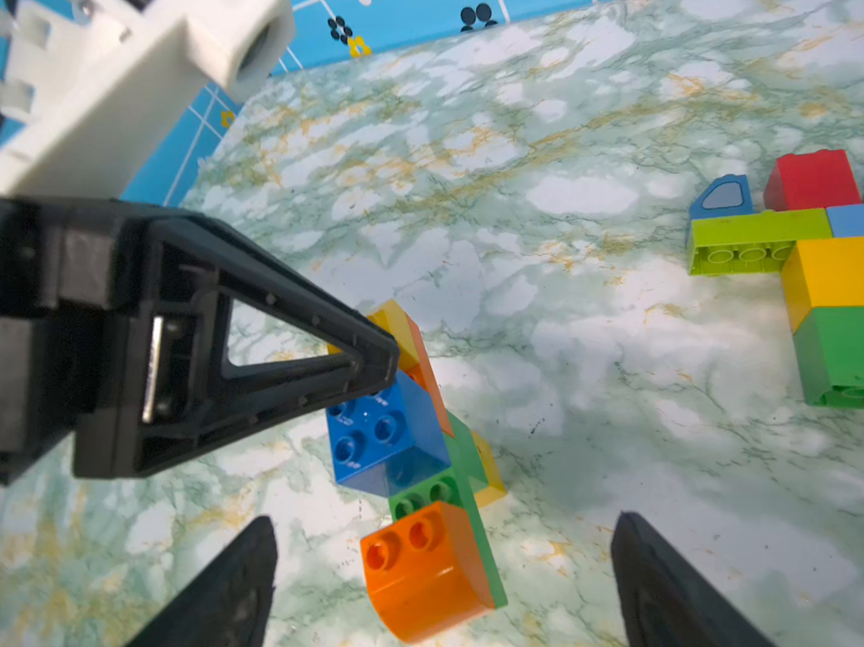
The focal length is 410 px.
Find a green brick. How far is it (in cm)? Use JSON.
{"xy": [853, 348], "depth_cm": 18.8}
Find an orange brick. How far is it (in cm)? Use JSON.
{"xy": [429, 590], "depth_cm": 12.6}
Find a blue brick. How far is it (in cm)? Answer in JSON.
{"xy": [388, 446], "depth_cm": 13.8}
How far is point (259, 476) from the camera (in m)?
0.32
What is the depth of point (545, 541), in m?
0.23
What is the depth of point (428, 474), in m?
0.15
